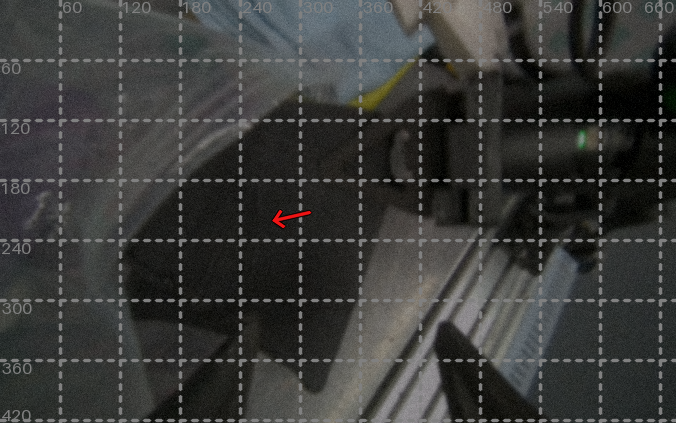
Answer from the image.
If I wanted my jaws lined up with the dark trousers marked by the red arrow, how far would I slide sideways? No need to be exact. Left by 5 cm
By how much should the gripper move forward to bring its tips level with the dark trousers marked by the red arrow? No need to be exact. 9 cm
